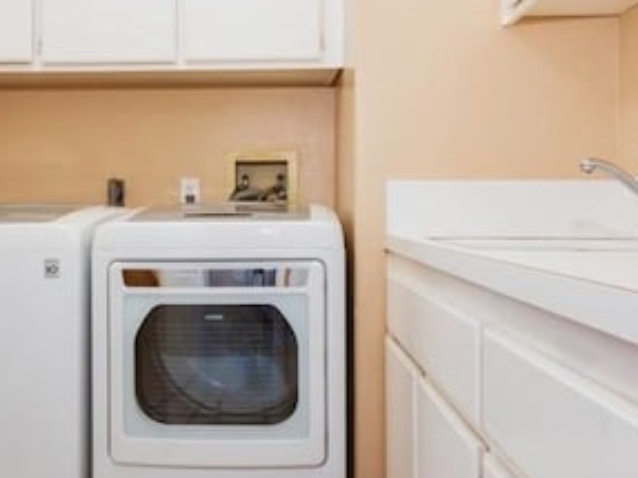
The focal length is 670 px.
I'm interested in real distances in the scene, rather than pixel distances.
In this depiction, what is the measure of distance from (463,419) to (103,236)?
40.7 inches

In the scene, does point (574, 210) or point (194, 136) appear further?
point (194, 136)

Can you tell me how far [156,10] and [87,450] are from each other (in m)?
1.27

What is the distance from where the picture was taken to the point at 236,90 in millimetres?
2362

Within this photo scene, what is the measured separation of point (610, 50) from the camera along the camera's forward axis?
5.71 feet

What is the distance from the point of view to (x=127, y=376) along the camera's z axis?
65.7 inches

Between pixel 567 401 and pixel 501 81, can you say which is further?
pixel 501 81

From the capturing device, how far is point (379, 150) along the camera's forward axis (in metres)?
1.74

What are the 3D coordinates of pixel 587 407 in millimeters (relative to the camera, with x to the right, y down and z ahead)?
(235, 147, 610)

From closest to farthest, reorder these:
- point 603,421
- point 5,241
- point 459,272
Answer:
point 603,421 → point 459,272 → point 5,241

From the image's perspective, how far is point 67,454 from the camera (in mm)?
1640

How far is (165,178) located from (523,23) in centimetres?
131

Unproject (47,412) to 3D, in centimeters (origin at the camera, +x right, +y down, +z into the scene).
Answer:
(-66, 42, 163)

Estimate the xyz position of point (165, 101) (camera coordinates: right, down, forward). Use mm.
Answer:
(-553, -497, 2367)

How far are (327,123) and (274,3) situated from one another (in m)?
0.51

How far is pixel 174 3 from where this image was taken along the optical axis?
2006 mm

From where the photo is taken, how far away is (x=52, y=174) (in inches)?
93.6

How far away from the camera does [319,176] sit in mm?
2399

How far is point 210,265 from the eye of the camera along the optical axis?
165 cm

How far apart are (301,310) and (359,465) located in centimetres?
45

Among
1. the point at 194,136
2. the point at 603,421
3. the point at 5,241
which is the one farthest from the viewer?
the point at 194,136

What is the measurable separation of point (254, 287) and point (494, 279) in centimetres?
91

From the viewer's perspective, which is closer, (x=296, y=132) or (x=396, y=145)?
(x=396, y=145)
